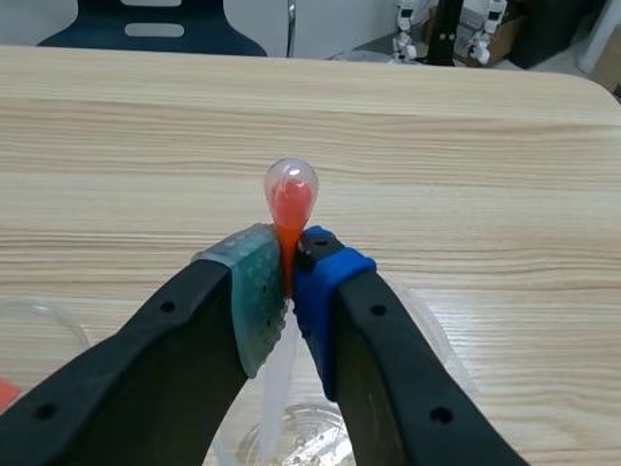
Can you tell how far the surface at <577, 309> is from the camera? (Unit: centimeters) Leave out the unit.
28.5
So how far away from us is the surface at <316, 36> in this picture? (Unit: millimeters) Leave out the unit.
1718
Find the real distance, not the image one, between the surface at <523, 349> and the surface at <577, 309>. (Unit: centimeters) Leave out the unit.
4.7
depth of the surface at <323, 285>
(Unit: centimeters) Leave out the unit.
9.9
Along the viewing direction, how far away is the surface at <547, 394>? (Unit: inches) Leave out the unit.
9.8
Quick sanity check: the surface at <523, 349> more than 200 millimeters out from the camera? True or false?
true
